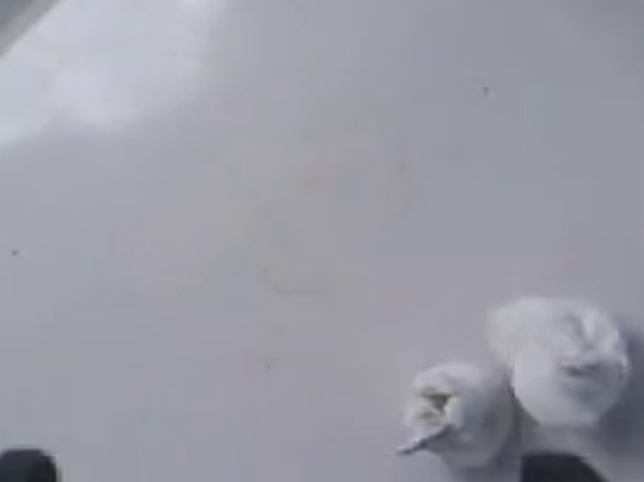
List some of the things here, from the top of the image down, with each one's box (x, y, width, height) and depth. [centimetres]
1. crumpled white ball: [489, 299, 141, 129], 22.8 cm
2. crumpled white ball: [400, 362, 115, 106], 22.5 cm

